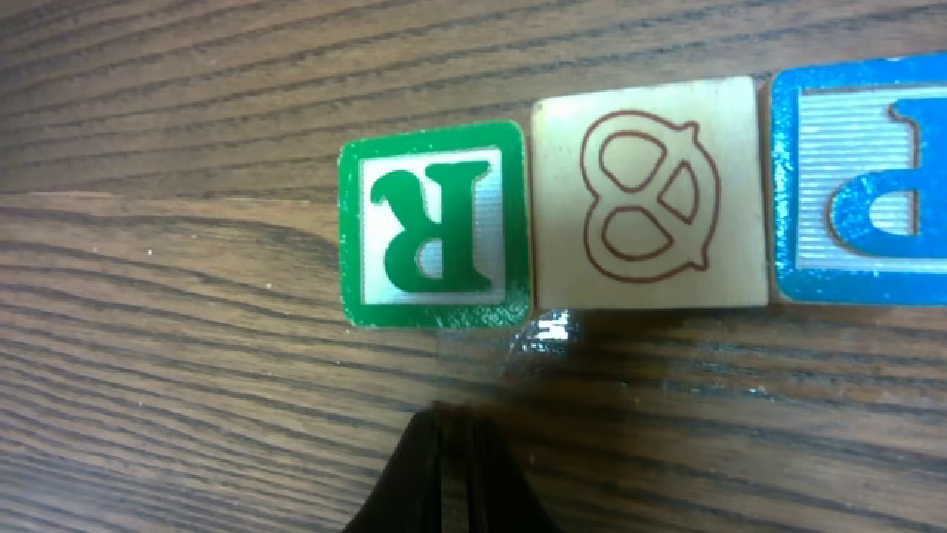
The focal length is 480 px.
If the cream lettered block located at (648, 230) were turned to face the patterned block located at (432, 184), would it be facing to the left or right in the photo?
A. left
B. right
-> A. left
To slip past the cream lettered block located at (648, 230) without contact, should the gripper travel along the left or right part of the frame?
A. left
B. right
-> A. left
